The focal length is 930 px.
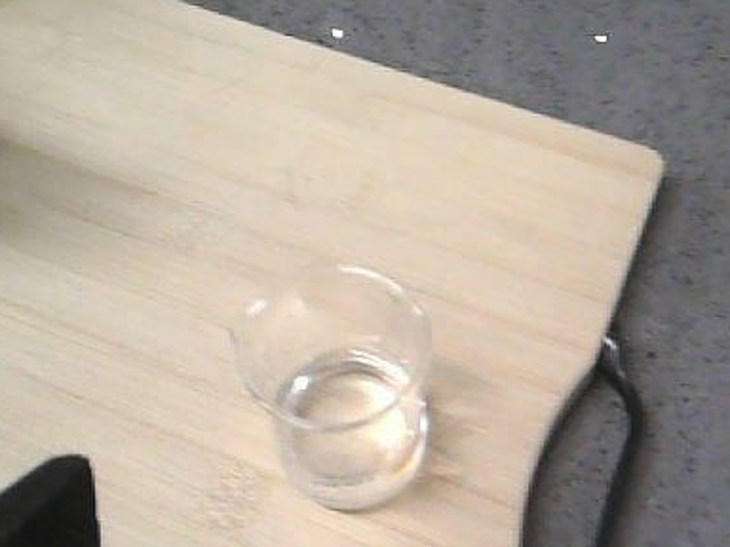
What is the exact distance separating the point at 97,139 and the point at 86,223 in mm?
41

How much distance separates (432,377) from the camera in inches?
11.71

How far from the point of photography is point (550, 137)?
0.355 meters

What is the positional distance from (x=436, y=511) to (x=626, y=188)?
0.143 metres

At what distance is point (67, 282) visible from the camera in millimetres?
329

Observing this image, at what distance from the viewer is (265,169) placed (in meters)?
0.355

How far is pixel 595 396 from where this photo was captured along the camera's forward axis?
1.014 ft

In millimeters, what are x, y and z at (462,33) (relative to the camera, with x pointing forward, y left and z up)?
(420, -44, 109)

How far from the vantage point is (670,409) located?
305mm

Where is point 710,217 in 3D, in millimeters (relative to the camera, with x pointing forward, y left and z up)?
(351, -134, 22)

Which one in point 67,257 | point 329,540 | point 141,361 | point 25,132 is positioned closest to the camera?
point 329,540

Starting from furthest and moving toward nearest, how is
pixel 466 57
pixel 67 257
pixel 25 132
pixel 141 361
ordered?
pixel 466 57, pixel 25 132, pixel 67 257, pixel 141 361

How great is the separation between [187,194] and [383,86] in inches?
3.54

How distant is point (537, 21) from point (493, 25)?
21 millimetres

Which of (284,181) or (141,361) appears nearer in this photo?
(141,361)

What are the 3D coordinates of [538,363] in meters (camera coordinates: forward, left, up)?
(0.298, -0.056, -0.029)

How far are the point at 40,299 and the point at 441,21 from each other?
0.214 m

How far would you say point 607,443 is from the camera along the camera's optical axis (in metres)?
0.299

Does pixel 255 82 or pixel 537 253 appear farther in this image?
pixel 255 82

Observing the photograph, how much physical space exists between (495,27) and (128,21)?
15.9cm

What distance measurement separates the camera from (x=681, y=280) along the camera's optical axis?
1.098 feet

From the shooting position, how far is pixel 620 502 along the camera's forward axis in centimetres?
28.7
